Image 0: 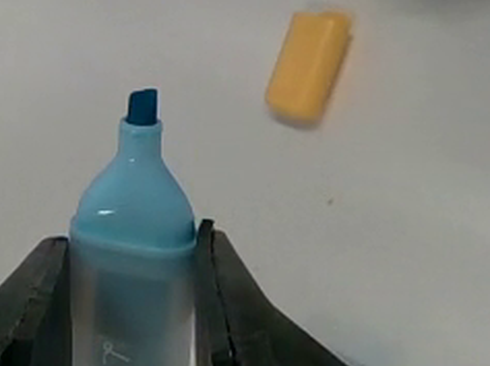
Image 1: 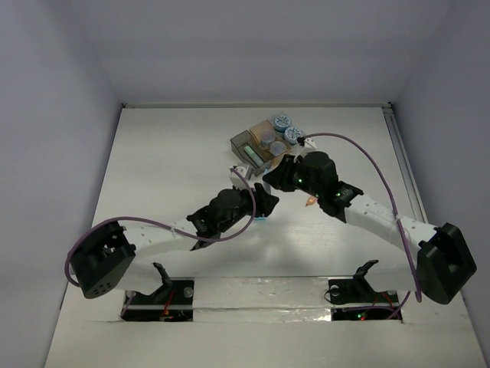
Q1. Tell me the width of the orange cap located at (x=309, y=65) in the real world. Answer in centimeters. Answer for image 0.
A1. 2.5 cm

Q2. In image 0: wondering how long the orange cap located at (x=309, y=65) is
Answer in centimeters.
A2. 4.6 cm

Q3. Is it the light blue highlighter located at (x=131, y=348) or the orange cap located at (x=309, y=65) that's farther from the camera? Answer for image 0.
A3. the orange cap

